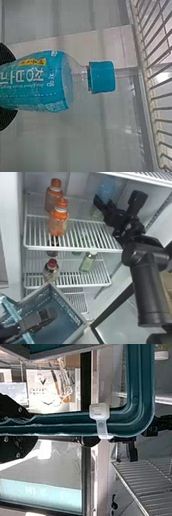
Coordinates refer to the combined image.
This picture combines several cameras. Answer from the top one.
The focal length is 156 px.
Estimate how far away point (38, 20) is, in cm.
35.6
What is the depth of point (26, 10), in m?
0.366
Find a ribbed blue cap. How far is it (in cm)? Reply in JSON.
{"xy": [101, 77], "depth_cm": 12.9}
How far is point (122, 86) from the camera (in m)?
0.289
